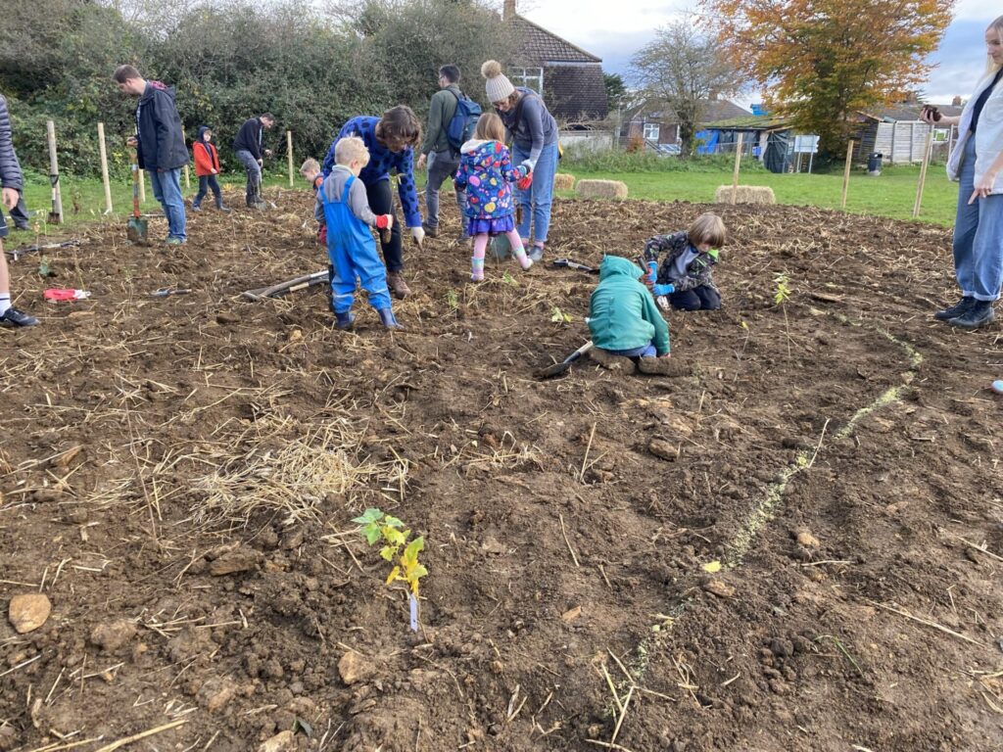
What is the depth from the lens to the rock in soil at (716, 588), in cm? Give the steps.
Opposite edges: (703, 583), (734, 594)
Physical span across the view ≈ 11.1 cm
Span in the image = √((734 − 703)² + (594 − 583)²) = 33 px
Focal length ≈ 670 px
Depth = focal length × physical span / span in the image = 670 × 11.1 / 33 = 225.4 cm
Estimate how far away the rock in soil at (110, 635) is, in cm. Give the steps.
Opposite edges: (89, 640), (137, 631)
Physical span across the view ≈ 15.1 cm
Span in the image = √((137 − 89)² + (640 − 631)²) = 49 px
Depth = focal length × physical span / span in the image = 670 × 15.1 / 49 = 206.5 cm
